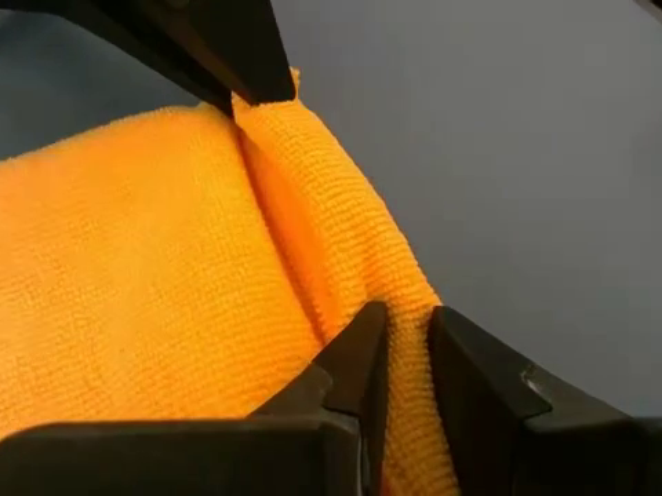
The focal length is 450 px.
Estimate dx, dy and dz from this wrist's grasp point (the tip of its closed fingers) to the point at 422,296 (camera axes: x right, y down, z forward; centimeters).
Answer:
(0.3, -0.8, -0.4)

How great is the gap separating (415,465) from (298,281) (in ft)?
0.181

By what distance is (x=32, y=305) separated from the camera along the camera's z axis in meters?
0.127

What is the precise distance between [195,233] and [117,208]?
0.086 feet

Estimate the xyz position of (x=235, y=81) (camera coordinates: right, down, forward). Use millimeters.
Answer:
(-23, -41, 113)

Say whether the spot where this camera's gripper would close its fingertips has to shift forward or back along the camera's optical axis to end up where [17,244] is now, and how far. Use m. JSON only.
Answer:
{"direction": "forward", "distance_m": 0.026}

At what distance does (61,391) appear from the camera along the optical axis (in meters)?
0.116

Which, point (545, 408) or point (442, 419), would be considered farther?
point (442, 419)

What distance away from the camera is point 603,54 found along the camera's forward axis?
0.130 metres

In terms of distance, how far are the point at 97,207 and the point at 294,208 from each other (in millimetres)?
60

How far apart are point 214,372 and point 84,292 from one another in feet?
0.147

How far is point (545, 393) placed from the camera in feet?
0.203

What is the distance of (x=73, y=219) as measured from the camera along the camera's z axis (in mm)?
136

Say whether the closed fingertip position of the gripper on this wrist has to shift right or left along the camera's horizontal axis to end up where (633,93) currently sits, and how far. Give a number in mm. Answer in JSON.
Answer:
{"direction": "right", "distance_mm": 71}

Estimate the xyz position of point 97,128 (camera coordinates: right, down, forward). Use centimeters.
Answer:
(-7.3, -3.7, 14.6)

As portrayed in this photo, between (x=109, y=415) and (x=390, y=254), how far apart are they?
0.080 meters

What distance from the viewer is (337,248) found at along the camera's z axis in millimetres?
115

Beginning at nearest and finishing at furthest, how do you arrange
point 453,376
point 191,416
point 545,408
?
point 545,408 < point 453,376 < point 191,416

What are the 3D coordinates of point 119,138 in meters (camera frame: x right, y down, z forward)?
(-0.066, -0.034, 0.146)

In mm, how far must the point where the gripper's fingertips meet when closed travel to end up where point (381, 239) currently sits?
23

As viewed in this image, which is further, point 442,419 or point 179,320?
point 179,320

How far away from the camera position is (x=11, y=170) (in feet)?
0.463

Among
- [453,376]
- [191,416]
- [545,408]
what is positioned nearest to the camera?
[545,408]

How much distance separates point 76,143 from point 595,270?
15.6 centimetres

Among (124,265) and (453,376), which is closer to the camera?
(453,376)

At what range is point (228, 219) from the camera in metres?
0.131

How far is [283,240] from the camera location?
0.129 m
